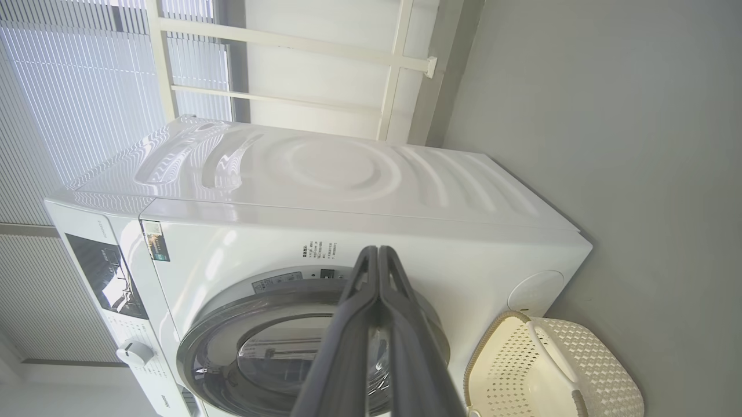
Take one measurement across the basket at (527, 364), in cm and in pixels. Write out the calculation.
True span ≈ 25.3 cm
Edge pixels: (469, 364), (619, 364)
Span in the image = 619 - 469 = 150 px
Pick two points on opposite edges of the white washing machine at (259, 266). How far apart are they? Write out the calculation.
True span ≈ 80.8 cm
Edge pixels: (77, 266), (578, 266)
Span in the image = 578 - 77 = 501 px
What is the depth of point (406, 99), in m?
1.257
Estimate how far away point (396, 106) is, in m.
1.271
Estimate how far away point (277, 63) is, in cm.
111.6
